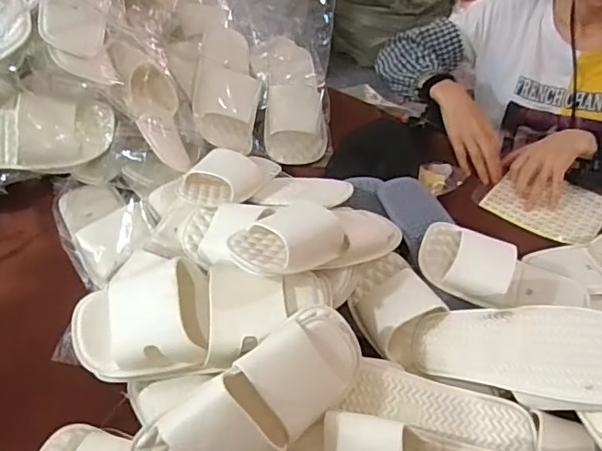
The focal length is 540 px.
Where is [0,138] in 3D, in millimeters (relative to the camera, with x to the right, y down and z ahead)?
(-446, -129, 795)

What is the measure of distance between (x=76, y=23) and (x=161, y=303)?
431 mm

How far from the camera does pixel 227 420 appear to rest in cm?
48.4

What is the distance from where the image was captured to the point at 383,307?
2.121 feet

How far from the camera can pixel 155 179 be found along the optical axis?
808 mm

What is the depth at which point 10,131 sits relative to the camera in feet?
2.58

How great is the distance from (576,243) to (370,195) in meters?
0.33

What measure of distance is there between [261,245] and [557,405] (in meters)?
0.36

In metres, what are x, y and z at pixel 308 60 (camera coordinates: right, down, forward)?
(0.015, -0.319, 1.034)

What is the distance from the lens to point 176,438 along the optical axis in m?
0.48

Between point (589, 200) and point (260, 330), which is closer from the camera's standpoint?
point (260, 330)

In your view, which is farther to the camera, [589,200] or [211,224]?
[589,200]

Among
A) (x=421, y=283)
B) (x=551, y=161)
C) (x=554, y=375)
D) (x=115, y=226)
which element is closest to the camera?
(x=554, y=375)

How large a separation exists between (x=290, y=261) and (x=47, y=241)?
0.39 metres

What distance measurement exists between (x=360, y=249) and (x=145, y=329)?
26.2 cm

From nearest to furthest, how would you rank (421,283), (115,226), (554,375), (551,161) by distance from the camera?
1. (554,375)
2. (421,283)
3. (115,226)
4. (551,161)

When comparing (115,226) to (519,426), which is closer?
(519,426)

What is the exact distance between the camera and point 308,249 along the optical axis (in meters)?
0.60

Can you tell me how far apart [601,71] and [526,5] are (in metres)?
0.18

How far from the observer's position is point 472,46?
105.9cm

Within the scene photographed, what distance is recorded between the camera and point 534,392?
0.55 meters

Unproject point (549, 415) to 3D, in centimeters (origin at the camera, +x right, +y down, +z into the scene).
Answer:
(26.2, 20.0, 56.5)

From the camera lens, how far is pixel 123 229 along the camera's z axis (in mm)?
746
